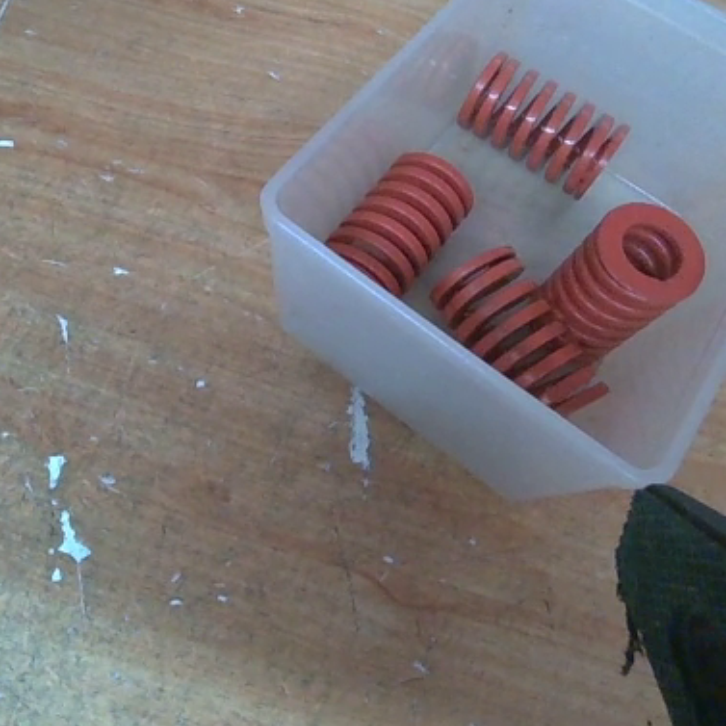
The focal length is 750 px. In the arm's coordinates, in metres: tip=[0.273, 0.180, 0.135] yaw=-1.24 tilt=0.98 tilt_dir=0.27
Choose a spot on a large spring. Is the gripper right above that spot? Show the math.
Large spring: at (534, 128)
Where the gripper would land: (234, 609)
Offset right in the image ~ 0.097 m
Offset up in the image ~ 0.148 m
Image right, in the arm's axes = (cos(yaw), sin(yaw)) = (cos(-1.24), sin(-1.24)) = (0.325, -0.946)
Image up, in the arm's axes = (-sin(yaw), cos(yaw)) = (0.946, 0.325)
Move = offset right * image right + offset up * image up = 0.097 * (0.325, -0.946) + 0.148 * (0.946, 0.325) = (0.172, -0.044) m
Goal = tip + move = (0.273, 0.180) + (0.172, -0.044) = (0.445, 0.136) m
Distance to move = sqrt(0.172**2 + (-0.044)**2) = 0.178 m
Lined up (within 0.02 m)? 0.178 >= 0.02, so no
